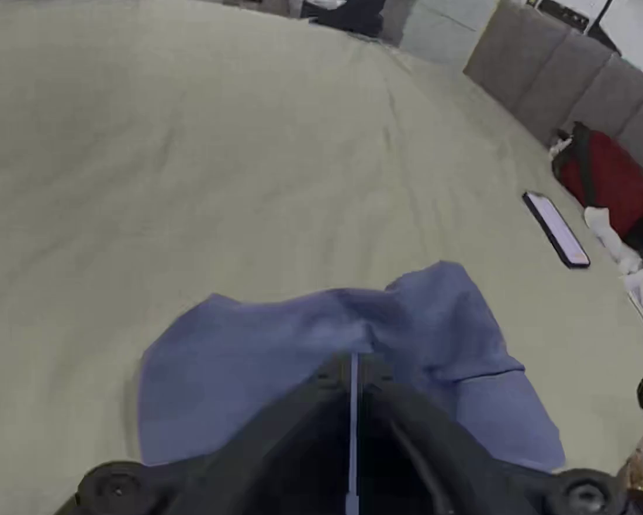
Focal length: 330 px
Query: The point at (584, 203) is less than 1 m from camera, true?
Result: yep
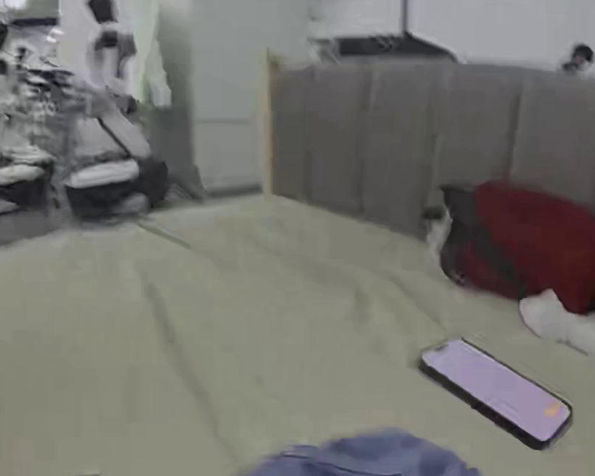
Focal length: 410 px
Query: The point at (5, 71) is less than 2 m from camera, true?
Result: nope
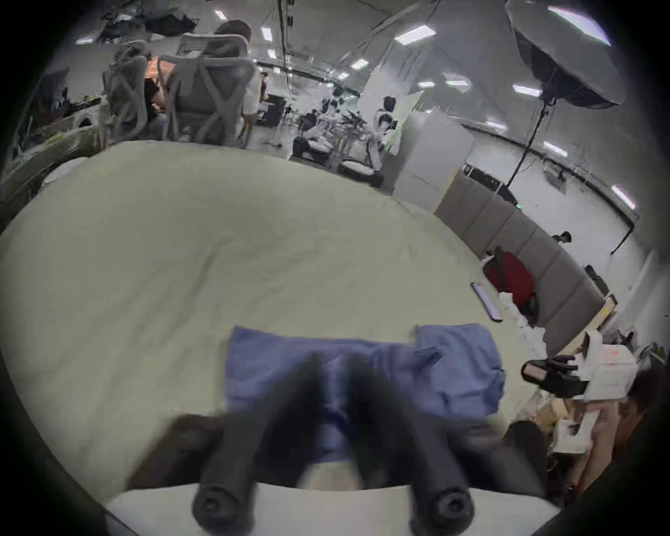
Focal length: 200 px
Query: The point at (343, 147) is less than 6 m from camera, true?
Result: yep
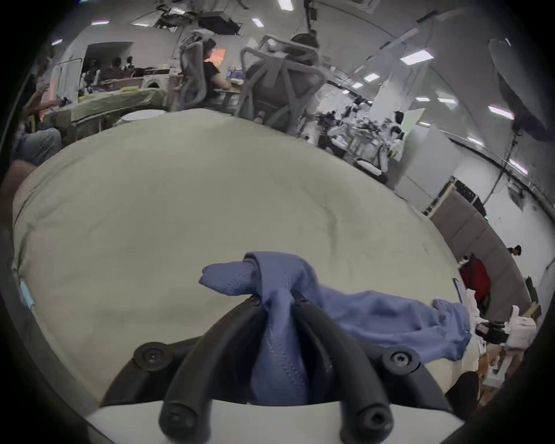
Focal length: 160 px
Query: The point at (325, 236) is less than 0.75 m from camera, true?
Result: yep
